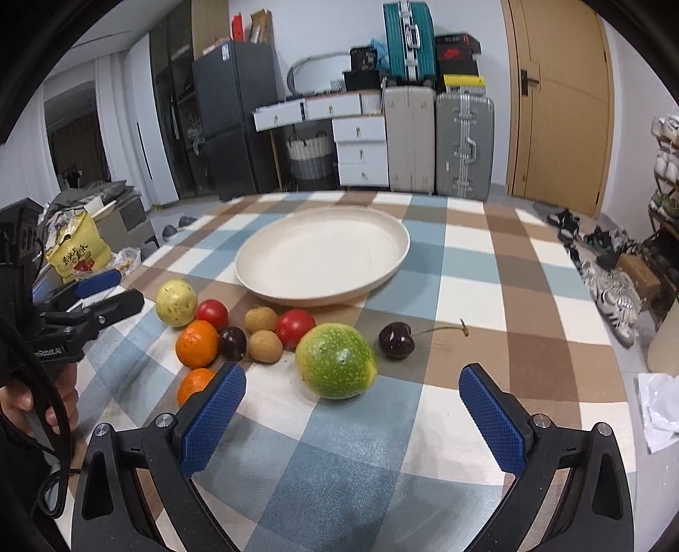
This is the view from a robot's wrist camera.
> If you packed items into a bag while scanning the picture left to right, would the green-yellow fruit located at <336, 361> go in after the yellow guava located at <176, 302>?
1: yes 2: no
1
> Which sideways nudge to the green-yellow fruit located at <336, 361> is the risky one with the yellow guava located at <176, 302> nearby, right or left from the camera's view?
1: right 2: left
2
